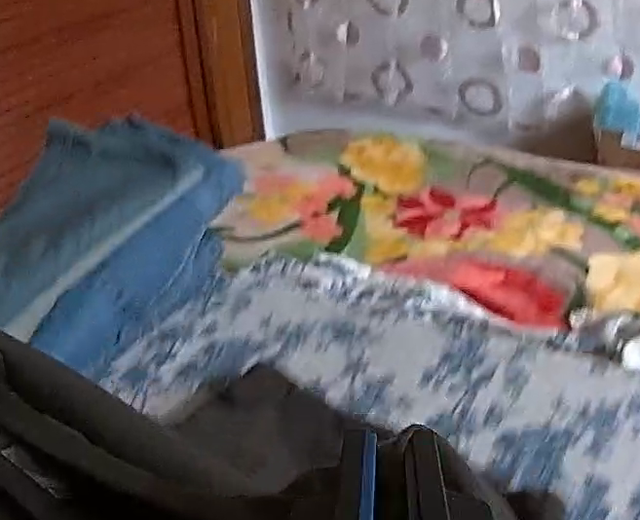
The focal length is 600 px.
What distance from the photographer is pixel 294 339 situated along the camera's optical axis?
1.523 ft

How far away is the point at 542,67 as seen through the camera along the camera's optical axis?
187.7cm

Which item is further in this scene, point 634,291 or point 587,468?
point 634,291

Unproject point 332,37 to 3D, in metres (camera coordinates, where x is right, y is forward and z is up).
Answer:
(0.034, 2.176, 0.833)

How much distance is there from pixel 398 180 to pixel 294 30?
124.9 centimetres

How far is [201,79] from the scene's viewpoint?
4.211ft

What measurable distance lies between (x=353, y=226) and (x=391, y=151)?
341 millimetres

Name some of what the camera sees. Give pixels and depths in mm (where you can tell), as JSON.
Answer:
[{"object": "dark pants", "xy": [158, 472]}, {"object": "floral blanket", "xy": [587, 237], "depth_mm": 1034}]

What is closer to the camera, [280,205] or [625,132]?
[280,205]

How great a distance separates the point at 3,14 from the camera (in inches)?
31.84

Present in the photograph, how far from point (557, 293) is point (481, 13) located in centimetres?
133.1

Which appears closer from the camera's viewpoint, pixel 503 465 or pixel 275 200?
pixel 503 465

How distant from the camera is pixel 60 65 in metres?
0.938

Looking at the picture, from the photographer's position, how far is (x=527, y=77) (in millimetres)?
1918

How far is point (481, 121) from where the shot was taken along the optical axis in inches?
81.49

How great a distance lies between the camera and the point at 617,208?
1.118 m

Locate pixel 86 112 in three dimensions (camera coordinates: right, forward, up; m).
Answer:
(-0.420, 1.015, 0.267)

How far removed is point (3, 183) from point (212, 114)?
581mm
